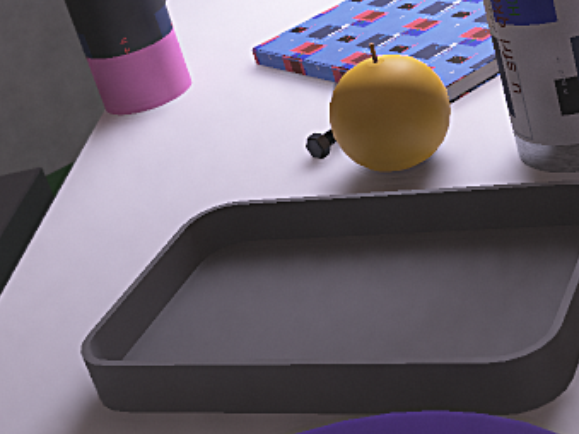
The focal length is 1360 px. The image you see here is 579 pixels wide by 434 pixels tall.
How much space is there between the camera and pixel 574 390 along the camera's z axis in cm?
49.6

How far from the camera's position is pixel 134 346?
0.61 m

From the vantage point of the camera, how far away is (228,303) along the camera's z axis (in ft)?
2.04

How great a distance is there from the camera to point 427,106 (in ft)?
2.20

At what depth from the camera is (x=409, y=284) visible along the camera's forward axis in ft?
1.94

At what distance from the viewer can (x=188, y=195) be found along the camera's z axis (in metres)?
0.75

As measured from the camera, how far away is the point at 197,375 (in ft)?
1.79

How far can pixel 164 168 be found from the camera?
0.79 metres

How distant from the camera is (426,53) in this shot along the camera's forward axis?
80.6 centimetres
